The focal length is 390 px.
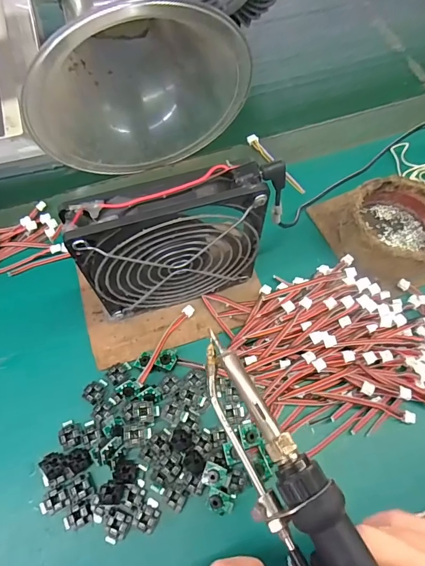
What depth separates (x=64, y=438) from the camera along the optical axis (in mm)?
269

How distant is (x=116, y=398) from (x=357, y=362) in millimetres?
177

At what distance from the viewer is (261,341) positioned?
29.5cm

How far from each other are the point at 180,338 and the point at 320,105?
316 millimetres

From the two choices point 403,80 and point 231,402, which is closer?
point 231,402

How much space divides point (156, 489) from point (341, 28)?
56.3 centimetres

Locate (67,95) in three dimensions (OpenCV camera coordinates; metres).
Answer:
(-0.115, -0.149, 0.306)

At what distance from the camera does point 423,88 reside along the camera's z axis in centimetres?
44.5

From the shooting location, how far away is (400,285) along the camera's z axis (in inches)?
12.63

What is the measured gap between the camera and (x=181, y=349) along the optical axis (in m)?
0.296

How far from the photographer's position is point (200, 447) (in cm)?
26.6

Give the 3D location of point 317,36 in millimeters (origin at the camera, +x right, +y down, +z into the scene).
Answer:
(135, -318, 497)

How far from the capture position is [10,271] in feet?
1.098

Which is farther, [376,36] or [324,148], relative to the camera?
[376,36]

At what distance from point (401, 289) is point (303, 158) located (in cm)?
16.9

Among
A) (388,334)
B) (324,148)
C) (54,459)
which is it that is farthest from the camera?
(324,148)

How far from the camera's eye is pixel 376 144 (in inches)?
15.64

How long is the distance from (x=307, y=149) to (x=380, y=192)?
0.096 meters

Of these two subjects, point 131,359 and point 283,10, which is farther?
point 283,10

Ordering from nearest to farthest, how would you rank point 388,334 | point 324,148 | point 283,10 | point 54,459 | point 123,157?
1. point 54,459
2. point 388,334
3. point 123,157
4. point 324,148
5. point 283,10

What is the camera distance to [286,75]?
0.455 meters

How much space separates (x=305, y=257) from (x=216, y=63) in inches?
6.91

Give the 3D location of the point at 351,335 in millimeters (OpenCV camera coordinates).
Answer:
(103, 39, 286)
